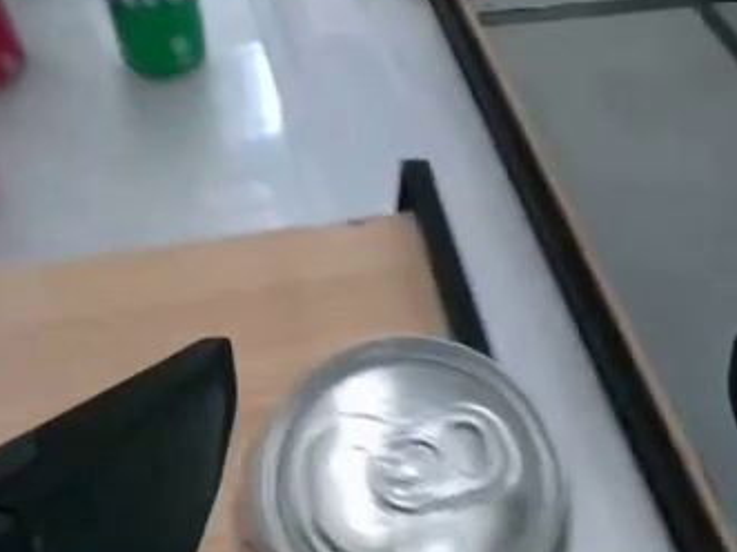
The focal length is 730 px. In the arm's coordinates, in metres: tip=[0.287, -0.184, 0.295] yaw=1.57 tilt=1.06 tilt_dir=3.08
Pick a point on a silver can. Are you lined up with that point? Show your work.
Silver can: pixel (401, 506)
Where the gripper would land, going straight down: (460, 458)
Error right in the picture ≈ -0.010 m
Error up in the picture ≈ -0.009 m
Picture right, in the arm's axes = (cos(yaw), sin(yaw)) = (cos(1.57), sin(1.57)) = (0.001, 1.000)
Picture up, in the arm's axes = (-sin(yaw), cos(yaw)) = (-1.000, 0.001)
Move = error right · picture right + error up · picture up = -0.010 · (0.001, 1.000) + (-0.009) · (-1.000, 0.001) = (0.009, -0.010) m
New position = tip + move = (0.287, -0.184) + (0.009, -0.010) = (0.296, -0.194) m
Distance to move = √(0.009² + (-0.010)²) = 0.013 m
Lined up (within 0.02 m)? 0.013 < 0.02, so yes
